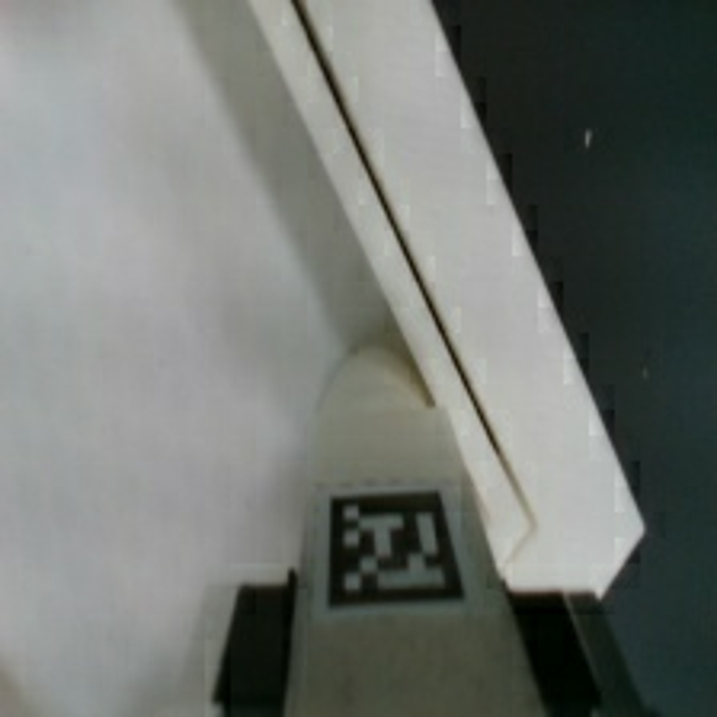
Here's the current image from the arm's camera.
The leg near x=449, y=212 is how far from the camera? ~11.1 cm
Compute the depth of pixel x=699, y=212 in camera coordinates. ~14.4 cm
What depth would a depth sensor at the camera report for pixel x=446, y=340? ~11.7 cm
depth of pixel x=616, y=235 ~14.3 cm
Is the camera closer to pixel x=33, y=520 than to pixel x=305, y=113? No
